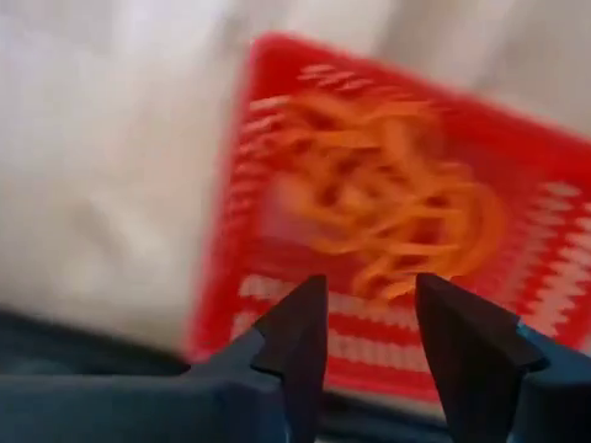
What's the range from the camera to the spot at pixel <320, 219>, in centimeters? 17.3cm
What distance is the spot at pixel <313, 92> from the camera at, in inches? 5.8in
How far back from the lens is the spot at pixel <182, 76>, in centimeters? 16.5cm
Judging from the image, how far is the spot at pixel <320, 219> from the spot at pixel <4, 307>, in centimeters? 16.0cm
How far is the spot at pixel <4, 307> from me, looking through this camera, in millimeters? 205mm
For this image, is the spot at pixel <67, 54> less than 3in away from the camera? no
